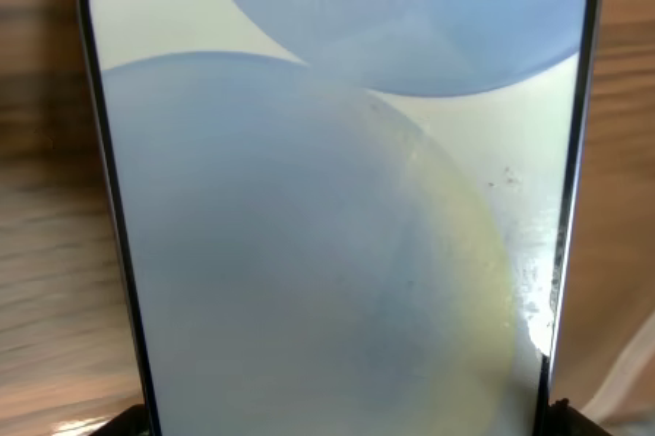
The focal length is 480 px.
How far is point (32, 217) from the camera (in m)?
0.100
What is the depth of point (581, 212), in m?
0.229
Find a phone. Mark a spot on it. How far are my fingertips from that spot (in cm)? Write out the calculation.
Where the fingertips would meet: at (332, 432), depth ~ 9.5 cm
Phone: at (341, 136), depth ~ 6.8 cm
Forward = object depth - fingertip depth = 6.8 - 9.5 = -2.7 cm
Right of the fingertips ~ 0.1 cm
Down from the fingertips ~ -5.2 cm
Total distance = sqrt(forward**2 + right**2 + down**2) = sqrt((-2.7)**2 + 0.1**2 + (-5.2)**2) = 5.9 cm
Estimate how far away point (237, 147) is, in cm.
6.8
